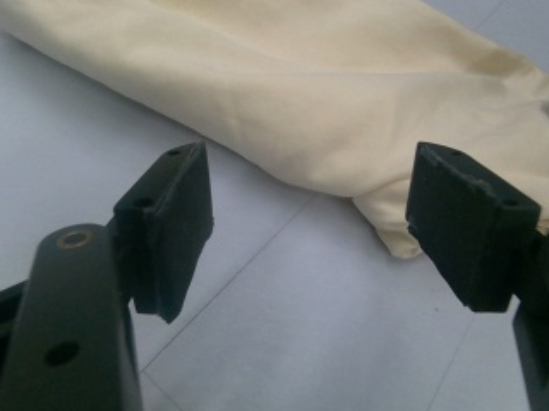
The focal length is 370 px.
Give a pixel on the cloth, and its distance along the optical axis in meters.
column 333, row 95, 0.168 m
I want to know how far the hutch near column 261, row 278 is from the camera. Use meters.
This image doesn't seem to have a hutch in it.
